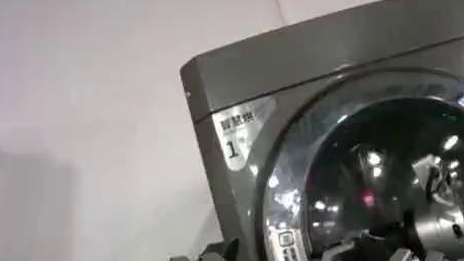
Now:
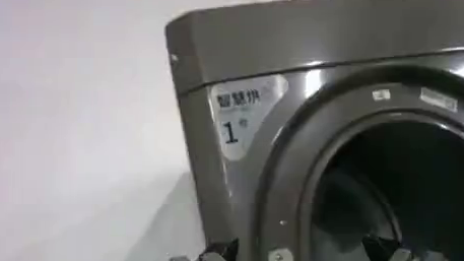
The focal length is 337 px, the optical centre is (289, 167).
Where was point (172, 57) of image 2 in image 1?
[187, 94]
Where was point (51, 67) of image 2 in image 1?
[114, 101]
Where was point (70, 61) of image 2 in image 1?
[128, 93]
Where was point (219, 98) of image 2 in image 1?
[222, 122]
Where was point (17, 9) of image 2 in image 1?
[85, 57]
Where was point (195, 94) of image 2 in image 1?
[204, 122]
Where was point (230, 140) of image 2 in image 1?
[233, 155]
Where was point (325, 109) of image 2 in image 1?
[309, 116]
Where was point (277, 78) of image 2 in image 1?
[266, 99]
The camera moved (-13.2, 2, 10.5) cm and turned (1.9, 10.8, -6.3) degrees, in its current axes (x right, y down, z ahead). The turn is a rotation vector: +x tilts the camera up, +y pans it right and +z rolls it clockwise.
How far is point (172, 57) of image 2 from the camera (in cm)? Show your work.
Same point in image 1: (187, 94)
Lens distortion: small
Corrected for the turn = (187, 94) rotated by (-1.9, -10.8, 6.3) degrees = (123, 85)
Disparity in x = 123 - 172 = -49 px
Pixels from centre = 123 - 289 = -166 px
Depth = (focal length * move right - pixels from centre * move ahead) / disparity = (337 * (-13.2) - (-166) * 10.5) / (-49) = (-4448.4 - (-1743)) / (-49) = -2705.4 / (-49) = 55.2 cm
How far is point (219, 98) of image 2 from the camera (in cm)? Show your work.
Same point in image 1: (222, 122)
Lens distortion: small
Corrected for the turn = (222, 122) rotated by (-1.9, -10.8, 6.3) degrees = (158, 120)
Disparity in x = 158 - 219 = -61 px
Pixels from centre = 158 - 289 = -131 px
Depth = (focal length * move right - pixels from centre * move ahead) / disparity = (337 * (-13.2) - (-131) * 10.5) / (-61) = (-4448.4 - (-1375.5)) / (-61) = -3072.9 / (-61) = 50.4 cm
